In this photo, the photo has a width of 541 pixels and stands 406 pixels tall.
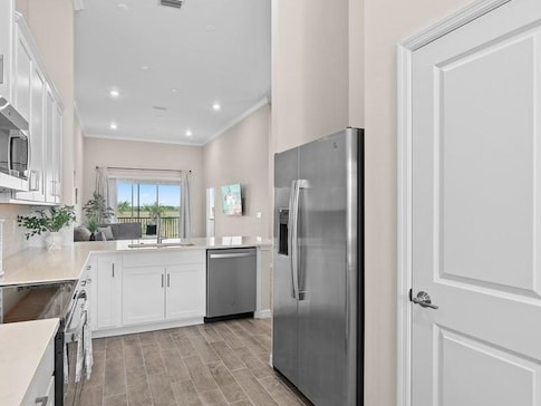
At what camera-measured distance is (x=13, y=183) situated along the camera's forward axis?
1.58m

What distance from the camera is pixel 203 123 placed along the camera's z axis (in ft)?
24.8

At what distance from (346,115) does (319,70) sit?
42cm

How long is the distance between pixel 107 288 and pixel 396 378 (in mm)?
2808

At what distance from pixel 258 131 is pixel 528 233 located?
5.32 meters

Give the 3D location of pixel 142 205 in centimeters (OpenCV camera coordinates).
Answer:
(-348, 8, 935)

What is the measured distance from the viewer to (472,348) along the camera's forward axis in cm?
137

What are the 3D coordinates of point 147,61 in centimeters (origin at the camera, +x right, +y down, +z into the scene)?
(-159, -182, 451)

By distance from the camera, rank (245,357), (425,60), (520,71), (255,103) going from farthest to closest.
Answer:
(255,103) > (245,357) > (425,60) > (520,71)

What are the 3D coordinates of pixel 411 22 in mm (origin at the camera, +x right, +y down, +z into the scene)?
(633, -816, 1655)

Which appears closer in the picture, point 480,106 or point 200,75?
point 480,106

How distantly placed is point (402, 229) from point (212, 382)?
1.84m

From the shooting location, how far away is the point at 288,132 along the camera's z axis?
2830 mm

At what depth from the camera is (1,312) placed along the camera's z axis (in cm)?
131

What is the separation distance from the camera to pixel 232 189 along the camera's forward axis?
702 cm

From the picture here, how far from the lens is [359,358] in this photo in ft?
6.41

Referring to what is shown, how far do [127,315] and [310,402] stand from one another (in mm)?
2107

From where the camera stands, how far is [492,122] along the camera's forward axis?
1324 mm

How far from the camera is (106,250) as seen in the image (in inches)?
134

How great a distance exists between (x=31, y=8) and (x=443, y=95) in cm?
364

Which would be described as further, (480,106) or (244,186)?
(244,186)

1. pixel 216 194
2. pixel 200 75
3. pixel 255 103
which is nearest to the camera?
pixel 200 75
